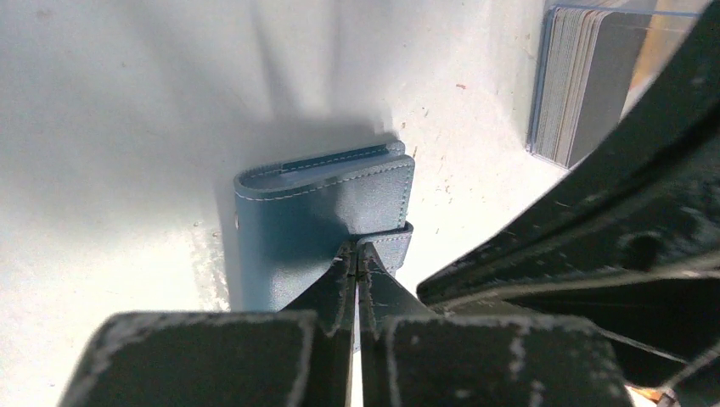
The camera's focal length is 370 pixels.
Prompt: Which way should I jog the tool to line it up with the card holder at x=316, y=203, left or right?
Response: left

